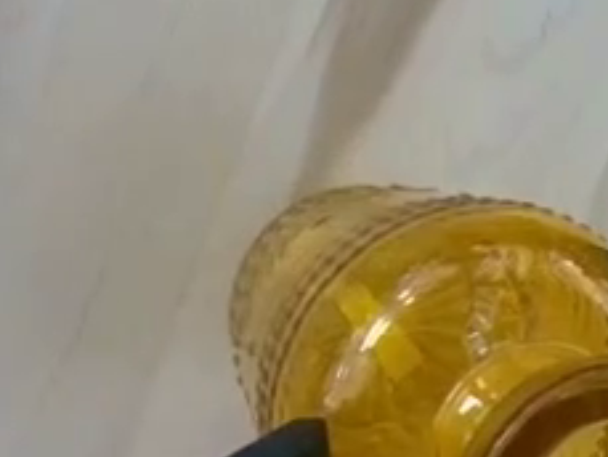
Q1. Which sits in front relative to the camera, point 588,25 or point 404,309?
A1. Looks like point 404,309.

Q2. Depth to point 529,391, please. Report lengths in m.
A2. Its depth is about 0.096 meters.

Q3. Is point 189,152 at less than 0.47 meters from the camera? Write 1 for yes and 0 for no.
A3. 1

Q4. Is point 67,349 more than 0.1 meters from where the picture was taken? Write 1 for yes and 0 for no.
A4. 1

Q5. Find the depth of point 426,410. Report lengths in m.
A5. 0.110 meters.

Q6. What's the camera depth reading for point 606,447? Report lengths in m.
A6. I'd estimate 0.096 meters.

